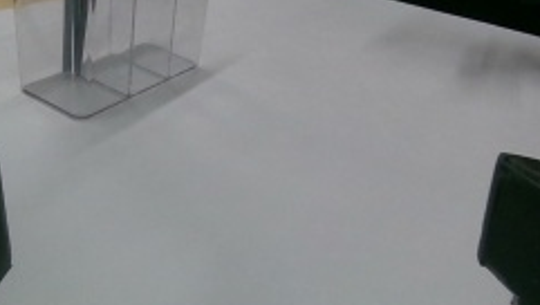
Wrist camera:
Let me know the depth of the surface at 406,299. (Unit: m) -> Roughly 0.22 m.
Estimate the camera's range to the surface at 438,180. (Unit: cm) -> Close to 31 cm.
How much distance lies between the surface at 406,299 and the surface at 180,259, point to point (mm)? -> Estimated: 98 mm.
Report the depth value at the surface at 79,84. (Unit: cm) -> Looks like 27 cm.
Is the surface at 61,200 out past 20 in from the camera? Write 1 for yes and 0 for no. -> 0
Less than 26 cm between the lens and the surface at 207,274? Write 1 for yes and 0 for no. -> 1
